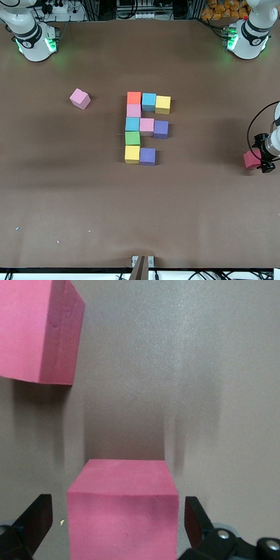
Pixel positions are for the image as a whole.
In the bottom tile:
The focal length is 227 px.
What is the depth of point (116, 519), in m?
0.122
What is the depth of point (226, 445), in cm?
17.5
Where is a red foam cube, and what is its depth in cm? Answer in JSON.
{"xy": [122, 510], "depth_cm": 12.1}
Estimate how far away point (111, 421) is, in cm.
17.5
